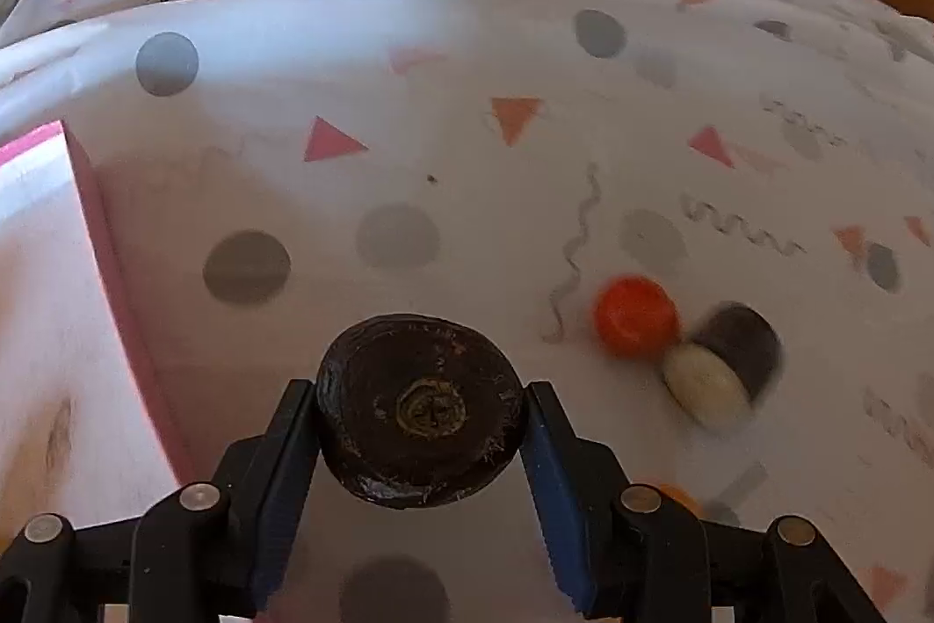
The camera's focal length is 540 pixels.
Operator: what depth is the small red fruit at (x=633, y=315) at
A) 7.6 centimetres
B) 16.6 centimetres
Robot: B
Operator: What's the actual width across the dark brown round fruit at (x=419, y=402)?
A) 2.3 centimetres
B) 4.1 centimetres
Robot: B
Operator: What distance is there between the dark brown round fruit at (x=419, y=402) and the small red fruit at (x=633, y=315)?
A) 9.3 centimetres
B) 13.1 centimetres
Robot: A
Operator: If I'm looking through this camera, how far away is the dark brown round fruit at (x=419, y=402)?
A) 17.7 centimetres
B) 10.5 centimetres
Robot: B
